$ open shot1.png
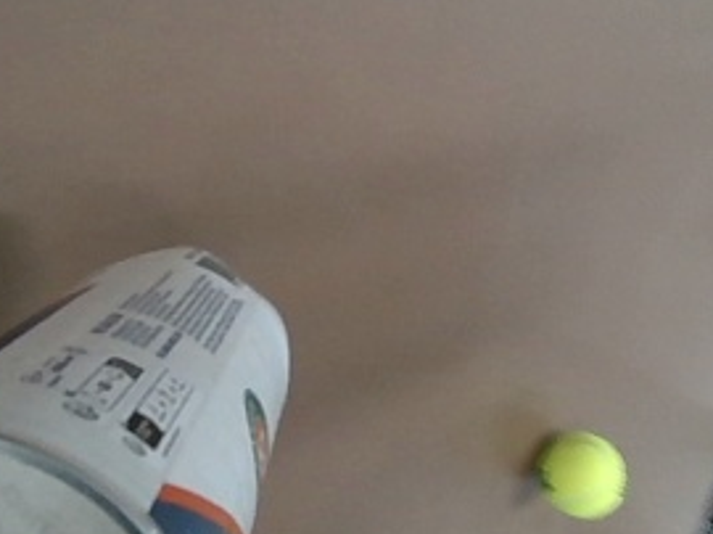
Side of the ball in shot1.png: right.
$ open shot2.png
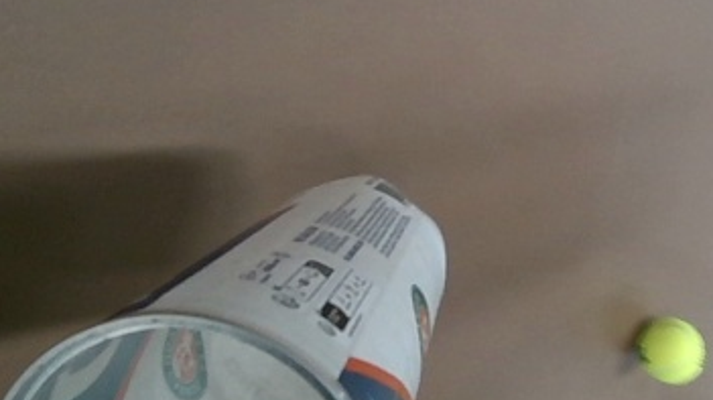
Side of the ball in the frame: right.
